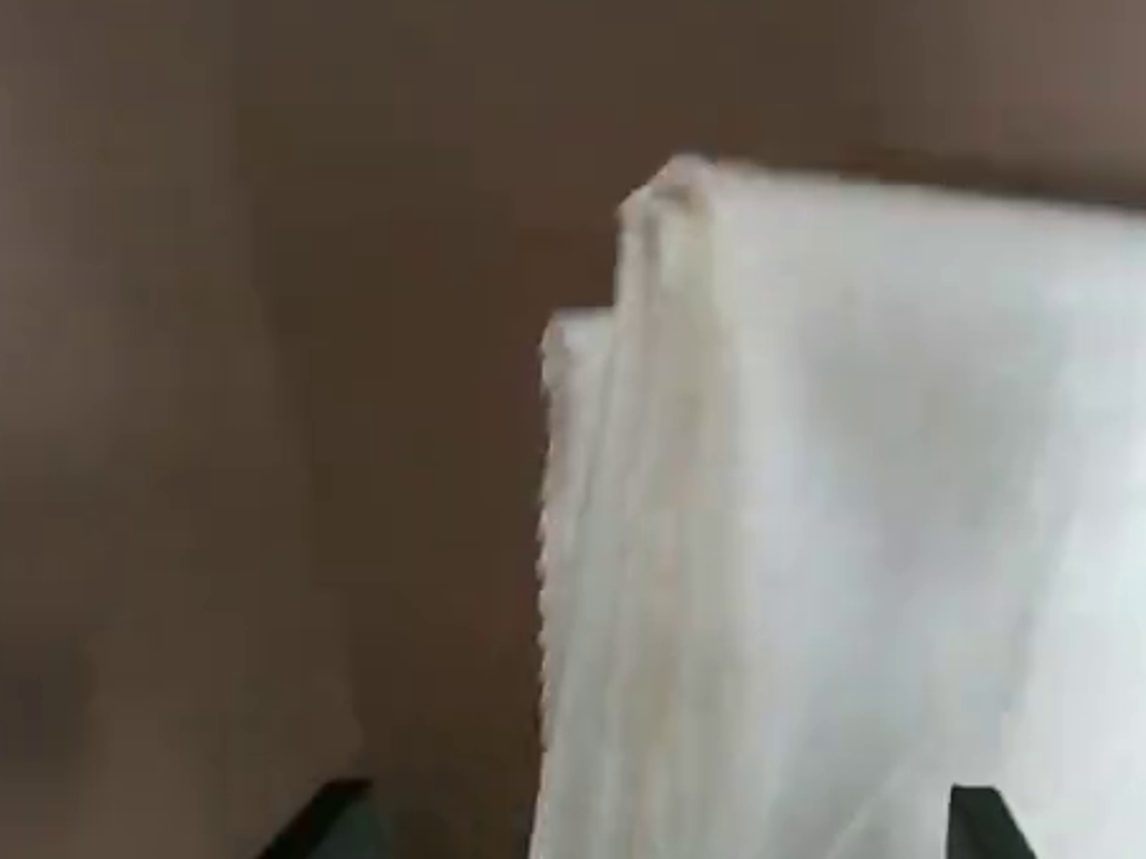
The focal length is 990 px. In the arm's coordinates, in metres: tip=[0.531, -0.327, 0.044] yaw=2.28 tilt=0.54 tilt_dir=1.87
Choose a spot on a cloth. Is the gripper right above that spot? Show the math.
Cloth: at (921, 624)
Going straight down, the gripper lands at: (588, 694)
Gap right in the picture ≈ 0.075 m
Gap up in the picture ≈ -0.001 m
Picture right, in the arm's axes = (cos(yaw), sin(yaw)) = (cos(2.28), sin(2.28)) = (-0.651, 0.759)
Picture up, in the arm's axes = (-sin(yaw), cos(yaw)) = (-0.759, -0.651)
Move = gap right * picture right + gap up * picture up = 0.075 * (-0.651, 0.759) + (-0.001) * (-0.759, -0.651) = (-0.048, 0.058) m
Goal = tip + move = (0.531, -0.327) + (-0.048, 0.058) = (0.483, -0.269) m
Length of the move = sqrt((-0.048)^2 + 0.058^2) = 0.075 m
Lined up (within 0.02 m)? 0.075 >= 0.02, so no
